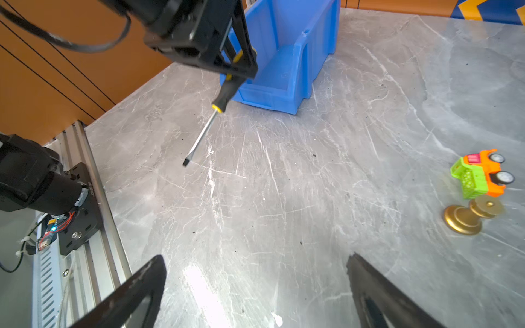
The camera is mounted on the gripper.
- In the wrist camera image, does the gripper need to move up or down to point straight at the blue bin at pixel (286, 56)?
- up
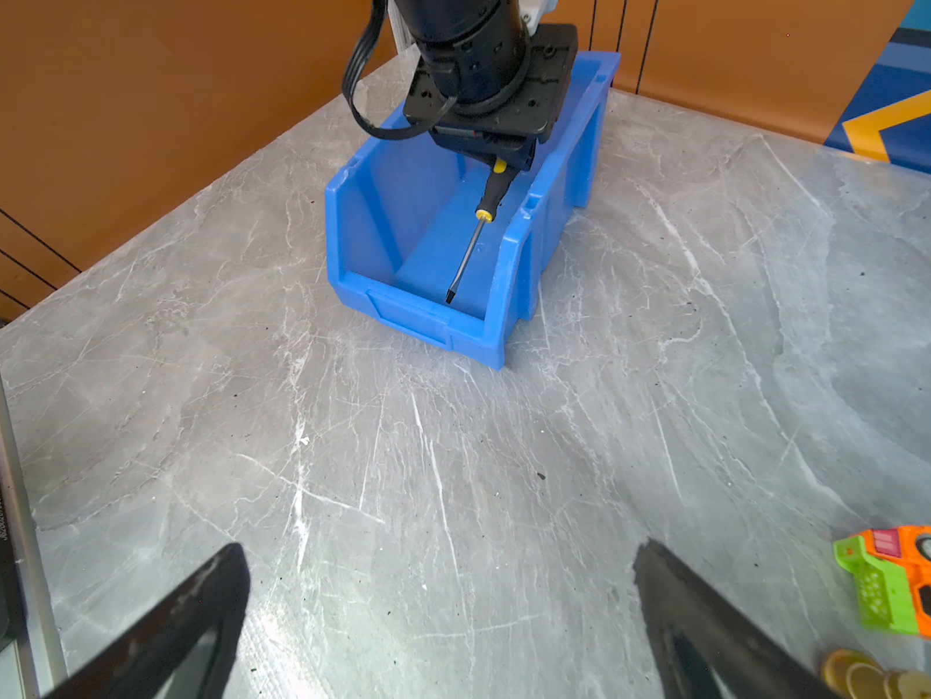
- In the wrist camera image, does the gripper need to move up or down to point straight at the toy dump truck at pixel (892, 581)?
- down
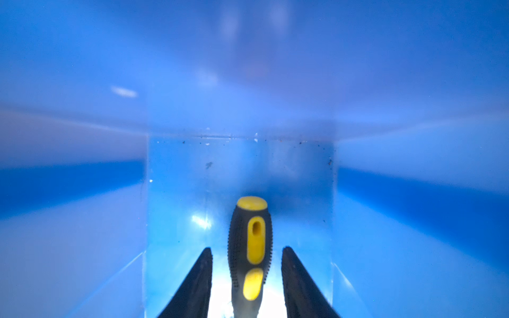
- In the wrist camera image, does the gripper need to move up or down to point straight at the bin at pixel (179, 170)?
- up
